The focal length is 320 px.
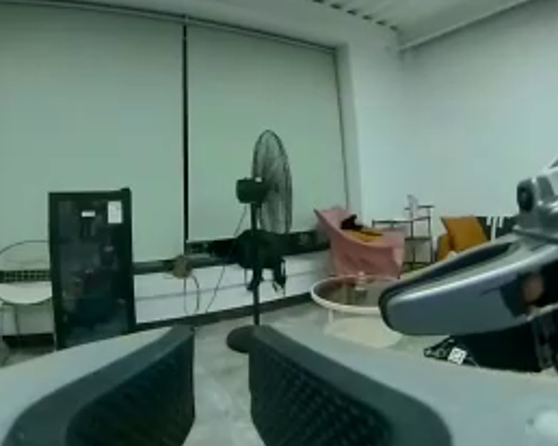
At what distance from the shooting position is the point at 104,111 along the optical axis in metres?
2.192

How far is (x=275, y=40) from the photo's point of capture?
9.973 feet

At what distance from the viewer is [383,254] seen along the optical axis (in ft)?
8.912

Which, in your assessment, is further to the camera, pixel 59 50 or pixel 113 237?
pixel 59 50

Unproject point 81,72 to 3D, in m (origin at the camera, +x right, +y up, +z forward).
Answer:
(-1.516, 1.143, 2.046)

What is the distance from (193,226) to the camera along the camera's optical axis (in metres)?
2.704

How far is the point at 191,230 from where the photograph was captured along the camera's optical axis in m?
2.700

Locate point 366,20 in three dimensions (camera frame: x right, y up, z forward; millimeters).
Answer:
(1127, 2355, 3440)

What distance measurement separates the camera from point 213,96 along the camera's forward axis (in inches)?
106.09

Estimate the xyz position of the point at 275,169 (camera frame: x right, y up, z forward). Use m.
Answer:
(-0.018, 0.364, 2.241)

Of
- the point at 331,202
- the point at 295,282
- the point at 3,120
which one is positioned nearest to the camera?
the point at 3,120

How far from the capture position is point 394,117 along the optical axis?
379.1cm

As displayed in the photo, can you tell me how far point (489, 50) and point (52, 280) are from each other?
14.171ft

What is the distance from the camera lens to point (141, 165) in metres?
2.405

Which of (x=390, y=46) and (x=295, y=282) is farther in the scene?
(x=390, y=46)

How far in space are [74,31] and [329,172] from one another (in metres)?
2.821

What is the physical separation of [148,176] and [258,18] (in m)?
1.791

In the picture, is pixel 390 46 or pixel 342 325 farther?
pixel 390 46

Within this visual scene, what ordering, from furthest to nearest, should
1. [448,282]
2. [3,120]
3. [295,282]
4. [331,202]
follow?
[331,202] → [295,282] → [3,120] → [448,282]

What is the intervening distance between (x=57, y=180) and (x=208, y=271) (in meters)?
1.398

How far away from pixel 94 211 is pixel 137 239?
112.4cm

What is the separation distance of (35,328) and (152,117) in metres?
1.824

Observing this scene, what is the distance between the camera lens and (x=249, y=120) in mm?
2922
